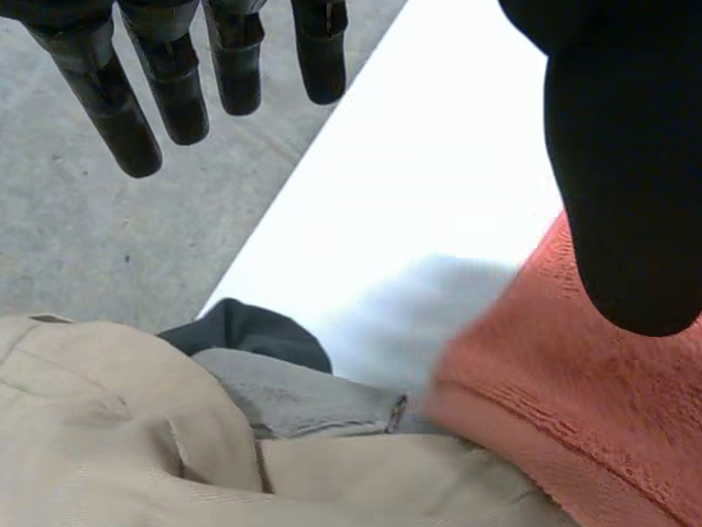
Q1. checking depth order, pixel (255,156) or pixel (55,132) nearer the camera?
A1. pixel (55,132)

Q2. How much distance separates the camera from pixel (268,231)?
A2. 21.6 inches

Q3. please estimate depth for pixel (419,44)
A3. 20.1 inches

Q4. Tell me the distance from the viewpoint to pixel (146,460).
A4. 4.5 inches

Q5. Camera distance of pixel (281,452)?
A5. 5.7 inches

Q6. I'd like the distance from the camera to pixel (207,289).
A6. 22.8 inches

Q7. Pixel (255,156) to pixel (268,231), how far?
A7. 3.9 inches

